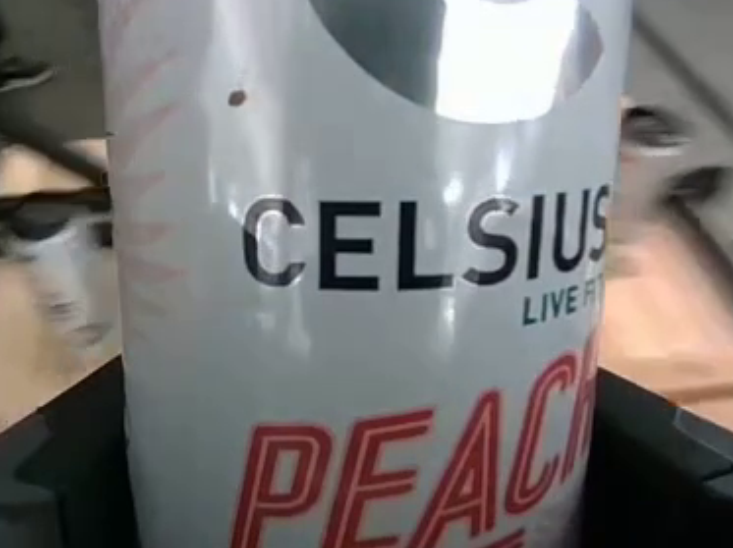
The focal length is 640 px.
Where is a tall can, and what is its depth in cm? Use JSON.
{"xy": [366, 52], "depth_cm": 5.2}
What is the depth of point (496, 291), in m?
0.057
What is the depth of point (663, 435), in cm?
6.8
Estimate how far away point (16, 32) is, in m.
2.495
